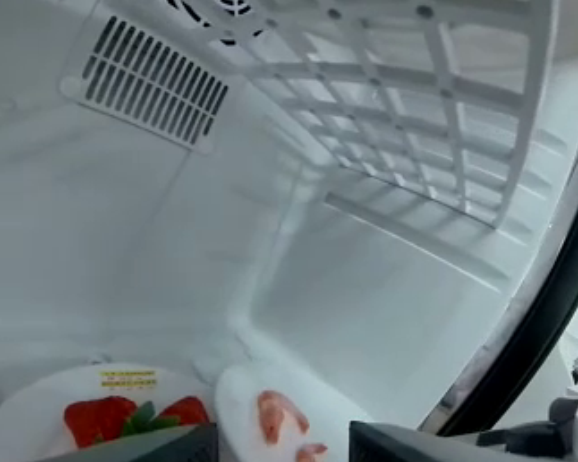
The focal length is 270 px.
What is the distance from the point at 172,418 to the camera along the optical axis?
0.314ft

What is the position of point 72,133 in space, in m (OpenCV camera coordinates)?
(-0.119, -0.060, 0.129)

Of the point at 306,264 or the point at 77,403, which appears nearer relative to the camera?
the point at 77,403

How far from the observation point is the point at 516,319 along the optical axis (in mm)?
173

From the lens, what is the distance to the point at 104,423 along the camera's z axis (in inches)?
3.08

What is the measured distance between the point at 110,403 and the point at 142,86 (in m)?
0.172

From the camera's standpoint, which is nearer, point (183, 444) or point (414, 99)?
point (183, 444)

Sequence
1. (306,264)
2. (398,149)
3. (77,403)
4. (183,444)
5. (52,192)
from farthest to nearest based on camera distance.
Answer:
(306,264), (398,149), (52,192), (77,403), (183,444)

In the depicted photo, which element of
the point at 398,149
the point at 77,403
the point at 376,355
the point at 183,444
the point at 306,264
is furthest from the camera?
the point at 306,264

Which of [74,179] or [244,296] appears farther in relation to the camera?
[244,296]

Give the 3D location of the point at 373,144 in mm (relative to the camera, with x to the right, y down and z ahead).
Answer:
(56, -60, 182)

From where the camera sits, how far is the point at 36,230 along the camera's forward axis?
12.6 centimetres

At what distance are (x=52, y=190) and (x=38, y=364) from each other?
4.21 inches

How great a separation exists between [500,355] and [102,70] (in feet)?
1.103

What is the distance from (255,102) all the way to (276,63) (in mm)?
75

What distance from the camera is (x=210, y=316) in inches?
9.83

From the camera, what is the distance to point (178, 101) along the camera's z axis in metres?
0.167

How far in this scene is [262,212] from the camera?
10.02 inches

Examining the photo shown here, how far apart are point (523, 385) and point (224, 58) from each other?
336 mm

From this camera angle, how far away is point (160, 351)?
0.187 metres

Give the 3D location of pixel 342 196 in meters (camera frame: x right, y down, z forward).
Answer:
(0.052, -0.035, 0.266)

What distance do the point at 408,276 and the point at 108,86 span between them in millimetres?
248

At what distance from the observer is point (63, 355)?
0.135 metres
